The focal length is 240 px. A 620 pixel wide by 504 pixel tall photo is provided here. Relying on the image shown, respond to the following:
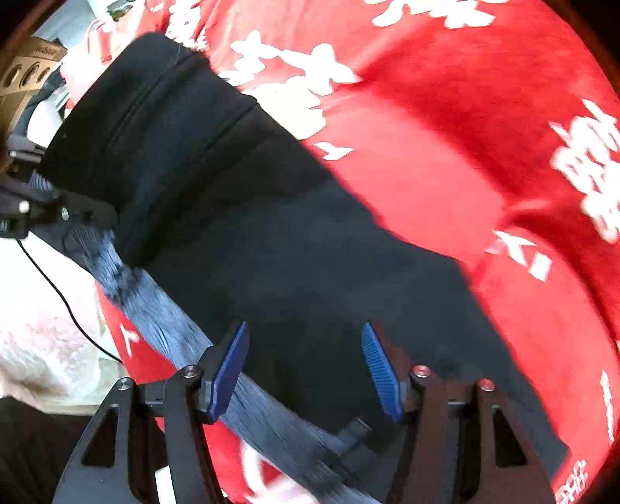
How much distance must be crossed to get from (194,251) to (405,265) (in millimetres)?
183

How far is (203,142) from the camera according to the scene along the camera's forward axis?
0.532ft

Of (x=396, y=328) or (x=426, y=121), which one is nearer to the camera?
(x=396, y=328)

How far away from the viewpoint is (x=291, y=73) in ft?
1.18

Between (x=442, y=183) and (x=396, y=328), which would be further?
(x=442, y=183)

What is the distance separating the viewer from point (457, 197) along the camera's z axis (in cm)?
23.6

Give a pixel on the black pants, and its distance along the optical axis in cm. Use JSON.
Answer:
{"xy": [248, 217], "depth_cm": 20.0}

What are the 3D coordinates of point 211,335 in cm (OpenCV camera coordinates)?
(-7.5, 5.9, 17.3)

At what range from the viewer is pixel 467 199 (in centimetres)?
23.5

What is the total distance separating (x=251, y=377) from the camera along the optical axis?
6.39 inches

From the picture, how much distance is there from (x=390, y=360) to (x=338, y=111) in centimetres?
32.7

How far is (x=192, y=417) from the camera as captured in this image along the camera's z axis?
0.05 m

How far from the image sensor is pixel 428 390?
62 millimetres

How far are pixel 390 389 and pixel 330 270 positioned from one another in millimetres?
126

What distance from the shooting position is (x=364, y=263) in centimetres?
19.3

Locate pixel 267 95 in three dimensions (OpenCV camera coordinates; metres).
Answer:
(-0.064, -0.277, 0.324)

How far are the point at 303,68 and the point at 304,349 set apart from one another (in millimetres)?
466
